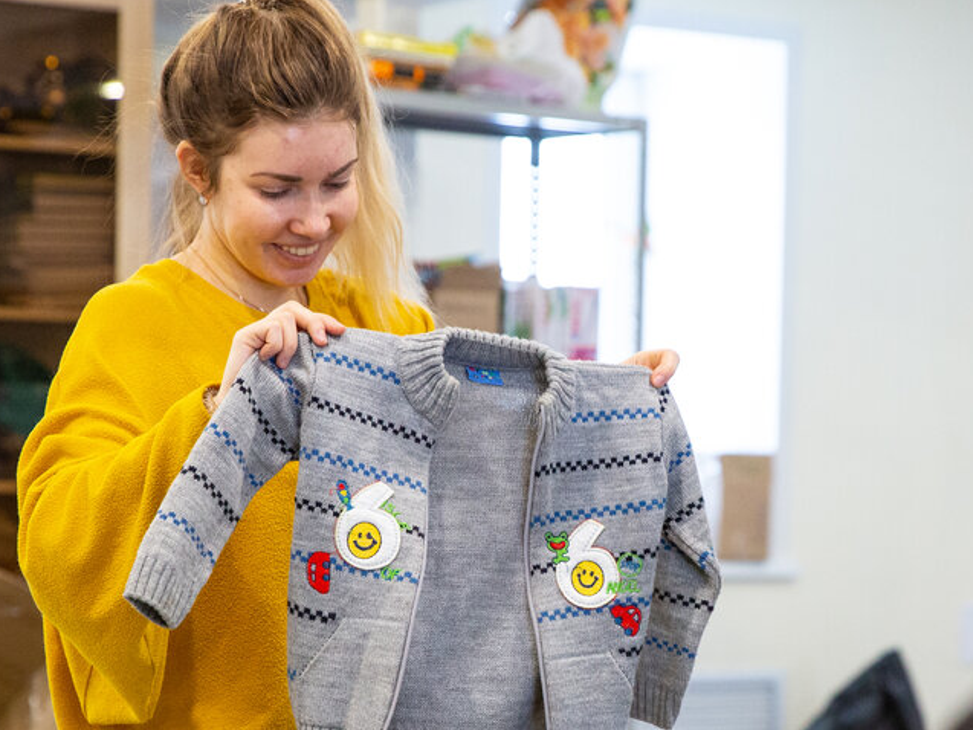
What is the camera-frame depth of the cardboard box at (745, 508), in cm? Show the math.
Opposite edges: (745, 454), (744, 563)
Physical size parallel to the image plane ≈ 29.6 cm
Apparent size = √((745 - 744)² + (563 - 454)²) = 109 px
Focal length ≈ 1760 px
Distance = focal length · physical size / apparent size = 1760 · 29.6 / 109 = 477.9 cm
